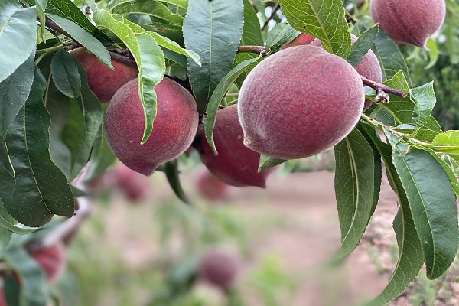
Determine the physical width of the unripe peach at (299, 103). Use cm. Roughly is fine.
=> Probably around 6 centimeters.
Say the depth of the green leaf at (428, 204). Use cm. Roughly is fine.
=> It's roughly 44 centimeters from the lens.
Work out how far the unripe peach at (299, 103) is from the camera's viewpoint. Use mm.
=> Its depth is about 425 millimeters.
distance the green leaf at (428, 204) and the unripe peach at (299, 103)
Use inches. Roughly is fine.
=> 3 inches or so.
